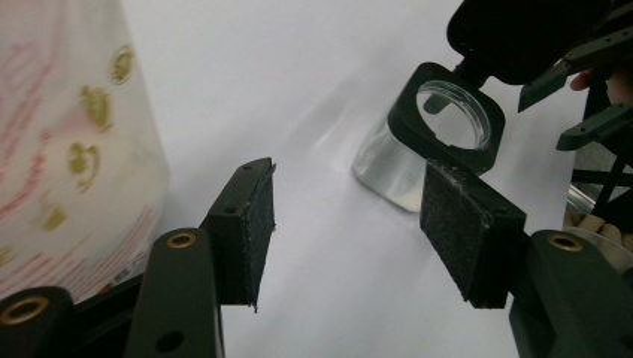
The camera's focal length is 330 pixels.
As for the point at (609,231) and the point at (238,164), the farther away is the point at (609,231).
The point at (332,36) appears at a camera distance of 338 mm.
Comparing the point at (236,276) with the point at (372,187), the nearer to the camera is the point at (236,276).
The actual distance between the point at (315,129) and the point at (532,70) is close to 163 mm.
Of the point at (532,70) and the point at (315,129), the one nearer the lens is the point at (532,70).
